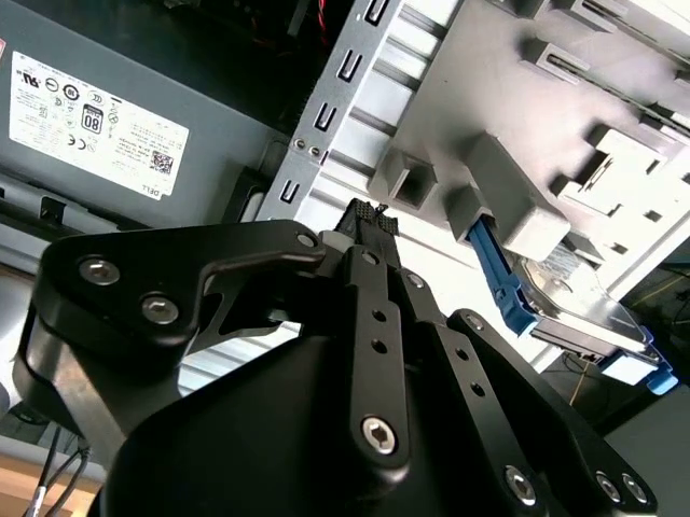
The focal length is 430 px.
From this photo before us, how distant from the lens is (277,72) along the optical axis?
0.273 m

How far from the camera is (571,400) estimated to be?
5.380 feet

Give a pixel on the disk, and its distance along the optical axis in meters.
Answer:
(587, 312), 0.269 meters

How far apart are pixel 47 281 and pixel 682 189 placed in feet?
1.507

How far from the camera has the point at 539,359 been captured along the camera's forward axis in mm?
479

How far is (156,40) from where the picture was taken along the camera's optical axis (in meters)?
0.215

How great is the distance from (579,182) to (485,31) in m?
0.148

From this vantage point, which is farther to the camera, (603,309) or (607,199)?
(607,199)

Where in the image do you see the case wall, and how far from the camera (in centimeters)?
[335, 109], 17.3 centimeters

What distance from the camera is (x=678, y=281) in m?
1.326

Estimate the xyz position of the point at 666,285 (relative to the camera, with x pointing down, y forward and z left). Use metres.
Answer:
(0.094, 1.334, -1.024)

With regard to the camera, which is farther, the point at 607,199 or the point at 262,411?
the point at 607,199

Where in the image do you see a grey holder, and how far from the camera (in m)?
(518,199), 0.245 m

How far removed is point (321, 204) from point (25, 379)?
0.319 m

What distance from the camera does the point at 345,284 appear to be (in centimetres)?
10.3

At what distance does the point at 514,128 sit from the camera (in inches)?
13.32

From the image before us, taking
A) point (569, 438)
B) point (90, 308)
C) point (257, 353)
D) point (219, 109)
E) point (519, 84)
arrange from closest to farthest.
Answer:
point (90, 308), point (569, 438), point (219, 109), point (519, 84), point (257, 353)

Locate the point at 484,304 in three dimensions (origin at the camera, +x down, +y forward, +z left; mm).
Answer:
(50, 443, -147)

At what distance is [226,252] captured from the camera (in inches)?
3.65

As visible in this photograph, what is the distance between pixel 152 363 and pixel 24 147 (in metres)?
0.195
